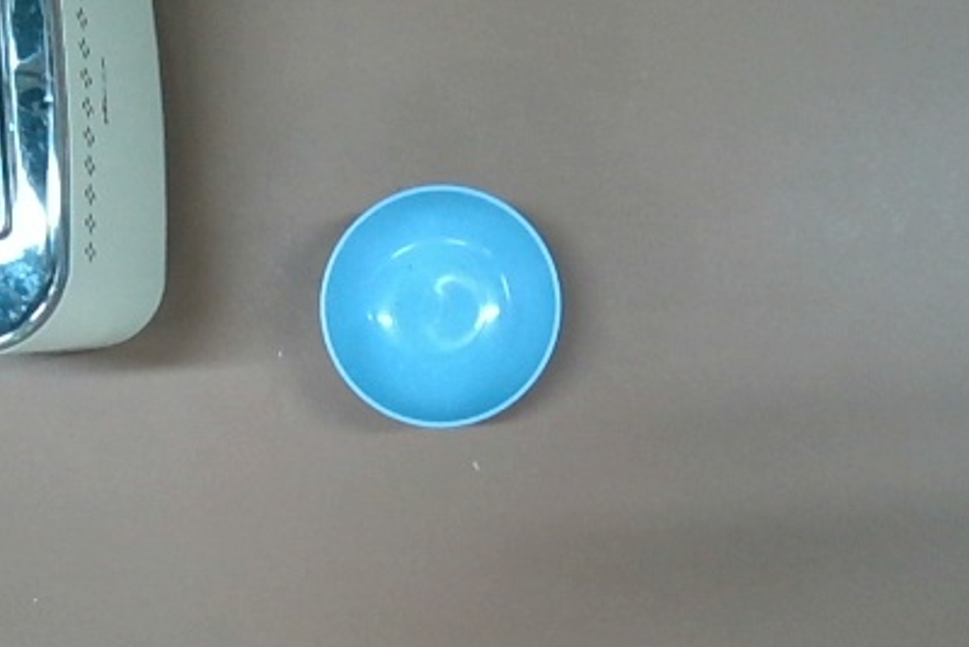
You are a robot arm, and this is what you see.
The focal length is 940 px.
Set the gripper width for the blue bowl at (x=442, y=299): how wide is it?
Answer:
14.0 cm
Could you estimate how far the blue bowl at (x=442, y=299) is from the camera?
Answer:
55.8 cm
